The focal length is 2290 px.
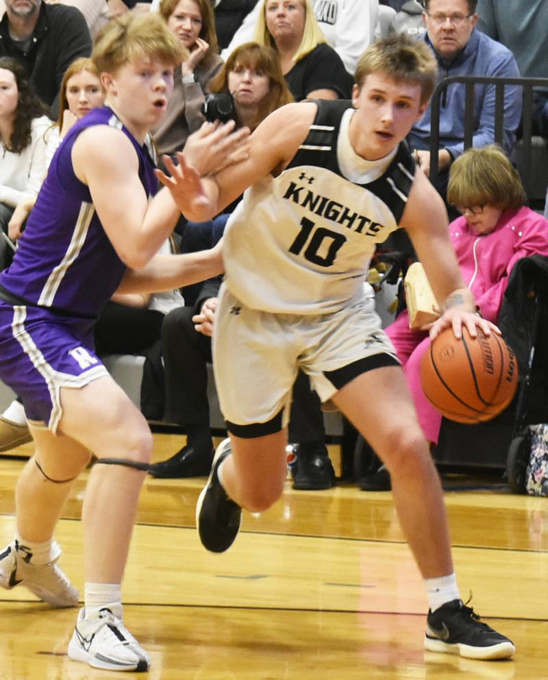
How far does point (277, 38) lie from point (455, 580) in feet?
23.0

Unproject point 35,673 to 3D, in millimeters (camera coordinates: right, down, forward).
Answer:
(-567, 793, 5445)

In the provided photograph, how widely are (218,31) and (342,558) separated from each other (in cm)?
719

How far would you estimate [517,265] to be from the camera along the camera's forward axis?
1029cm

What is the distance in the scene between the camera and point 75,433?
5780 mm

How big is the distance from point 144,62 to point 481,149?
5.16 m

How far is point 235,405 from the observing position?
6.59 m

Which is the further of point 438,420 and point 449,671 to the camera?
point 438,420

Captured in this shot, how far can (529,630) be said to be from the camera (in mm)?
6368

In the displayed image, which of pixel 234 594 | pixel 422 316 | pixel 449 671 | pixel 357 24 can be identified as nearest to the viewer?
pixel 449 671

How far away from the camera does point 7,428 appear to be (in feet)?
35.0

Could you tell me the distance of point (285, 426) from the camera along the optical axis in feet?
21.9

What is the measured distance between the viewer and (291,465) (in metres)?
10.8

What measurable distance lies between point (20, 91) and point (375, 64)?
688cm

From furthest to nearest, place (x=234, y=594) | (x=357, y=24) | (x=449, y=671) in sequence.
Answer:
(x=357, y=24)
(x=234, y=594)
(x=449, y=671)

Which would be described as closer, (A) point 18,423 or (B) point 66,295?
(B) point 66,295

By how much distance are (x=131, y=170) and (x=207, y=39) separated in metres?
7.16

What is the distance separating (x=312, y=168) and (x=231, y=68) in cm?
541

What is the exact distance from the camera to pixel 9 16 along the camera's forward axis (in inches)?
557

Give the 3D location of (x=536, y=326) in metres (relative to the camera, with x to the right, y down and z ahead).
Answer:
(1.21, -0.06, 10.54)

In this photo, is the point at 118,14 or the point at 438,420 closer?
the point at 438,420

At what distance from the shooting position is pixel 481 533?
8.73 metres

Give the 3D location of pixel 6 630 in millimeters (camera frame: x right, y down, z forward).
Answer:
(-725, 788, 6201)
